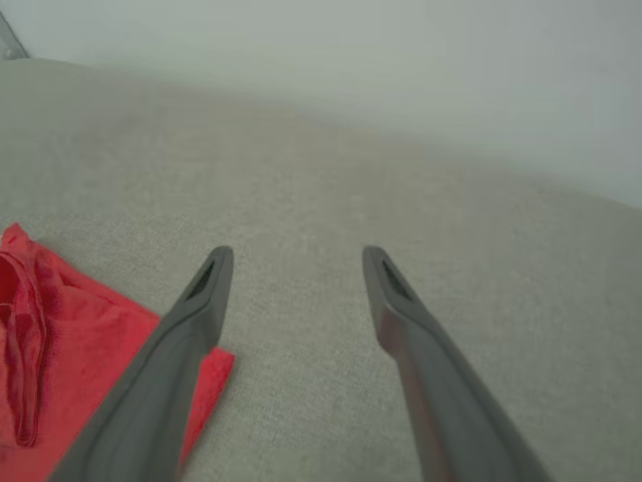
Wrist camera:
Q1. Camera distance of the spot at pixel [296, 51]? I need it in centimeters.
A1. 52.6 centimeters

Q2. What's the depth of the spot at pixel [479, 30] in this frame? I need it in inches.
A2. 16.6 inches

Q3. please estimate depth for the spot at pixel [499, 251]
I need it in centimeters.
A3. 30.6 centimeters

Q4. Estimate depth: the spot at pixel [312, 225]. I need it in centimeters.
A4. 30.3 centimeters

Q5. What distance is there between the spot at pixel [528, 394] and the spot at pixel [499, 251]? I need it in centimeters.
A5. 12.1 centimeters

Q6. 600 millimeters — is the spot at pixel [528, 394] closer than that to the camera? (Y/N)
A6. Y

